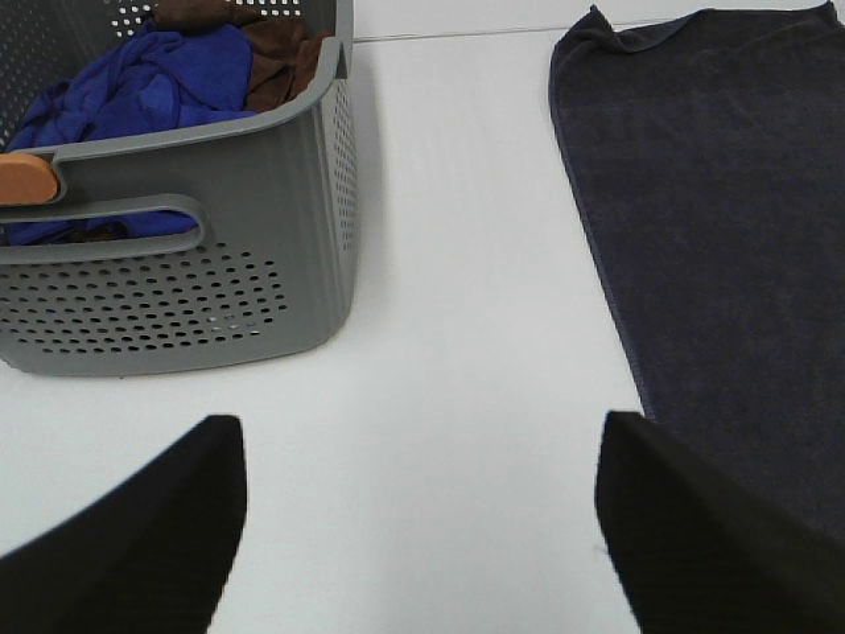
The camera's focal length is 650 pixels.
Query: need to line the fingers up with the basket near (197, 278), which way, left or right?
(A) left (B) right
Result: (A)
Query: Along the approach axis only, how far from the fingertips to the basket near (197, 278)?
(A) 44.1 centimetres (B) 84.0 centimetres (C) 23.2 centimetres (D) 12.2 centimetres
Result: (C)
